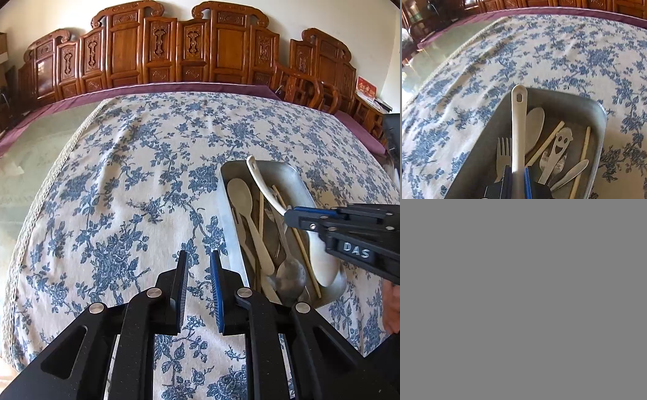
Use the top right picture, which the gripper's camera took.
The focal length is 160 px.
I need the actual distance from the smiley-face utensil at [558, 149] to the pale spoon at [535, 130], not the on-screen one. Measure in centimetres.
4
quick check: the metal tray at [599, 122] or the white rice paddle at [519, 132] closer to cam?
white rice paddle
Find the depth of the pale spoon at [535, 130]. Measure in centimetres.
20
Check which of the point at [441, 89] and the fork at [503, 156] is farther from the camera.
point at [441, 89]
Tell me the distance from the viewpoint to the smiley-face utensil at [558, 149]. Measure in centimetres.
18
